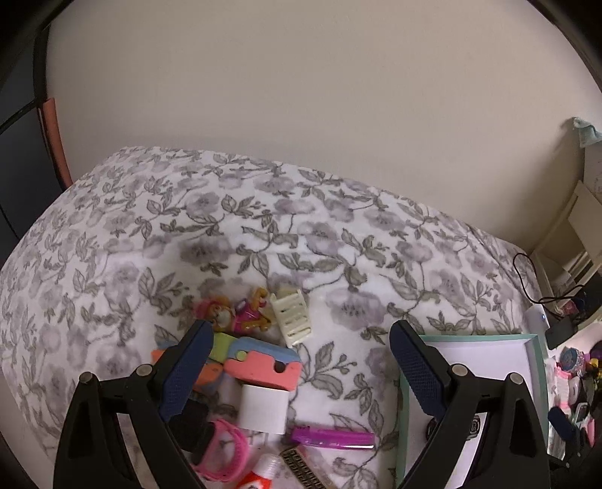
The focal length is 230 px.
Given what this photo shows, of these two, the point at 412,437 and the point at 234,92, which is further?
the point at 234,92

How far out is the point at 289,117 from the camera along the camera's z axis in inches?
16.65

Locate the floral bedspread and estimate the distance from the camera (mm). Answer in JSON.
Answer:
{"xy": [263, 233], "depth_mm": 325}

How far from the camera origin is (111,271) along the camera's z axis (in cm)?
25.6

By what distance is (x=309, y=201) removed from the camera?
39.6cm

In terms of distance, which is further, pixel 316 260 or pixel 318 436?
pixel 316 260

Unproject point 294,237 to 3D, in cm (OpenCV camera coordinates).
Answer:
(-0.8, -3.0, 32.8)

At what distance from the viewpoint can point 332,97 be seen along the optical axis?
1.223 ft

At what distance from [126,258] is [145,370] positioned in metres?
0.29

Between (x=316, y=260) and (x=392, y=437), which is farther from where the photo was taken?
(x=316, y=260)

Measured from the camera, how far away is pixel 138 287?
0.820 feet

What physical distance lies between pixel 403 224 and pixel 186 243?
1.191 ft

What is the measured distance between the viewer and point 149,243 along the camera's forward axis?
299 millimetres

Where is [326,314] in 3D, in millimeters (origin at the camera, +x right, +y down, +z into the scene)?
(31, 64, 262)

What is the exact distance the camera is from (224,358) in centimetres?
19.6

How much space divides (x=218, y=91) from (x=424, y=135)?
0.46 m

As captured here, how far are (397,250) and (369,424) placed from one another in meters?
0.25

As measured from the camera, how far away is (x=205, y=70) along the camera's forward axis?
0.38 metres
